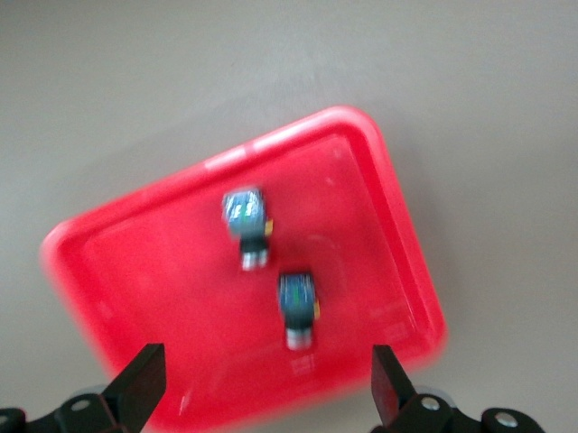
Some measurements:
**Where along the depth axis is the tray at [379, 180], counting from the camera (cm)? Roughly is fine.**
31 cm

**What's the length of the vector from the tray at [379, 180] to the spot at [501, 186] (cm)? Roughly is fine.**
13 cm

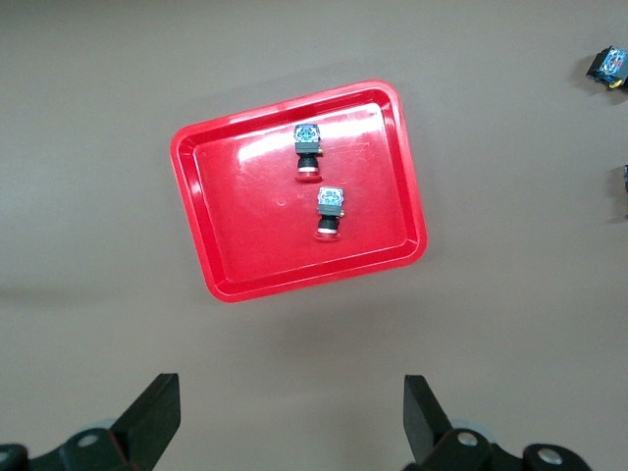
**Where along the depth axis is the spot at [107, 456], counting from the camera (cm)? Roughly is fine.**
10 cm

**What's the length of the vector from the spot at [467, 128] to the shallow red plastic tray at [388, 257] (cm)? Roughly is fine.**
22 cm

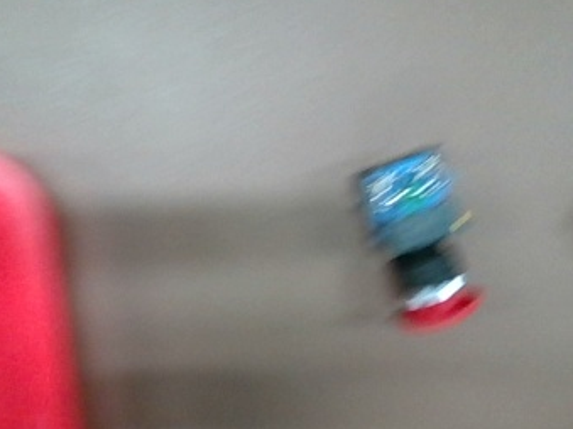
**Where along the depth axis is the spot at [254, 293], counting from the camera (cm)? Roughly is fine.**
31 cm

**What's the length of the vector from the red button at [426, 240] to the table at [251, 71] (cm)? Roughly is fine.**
11 cm

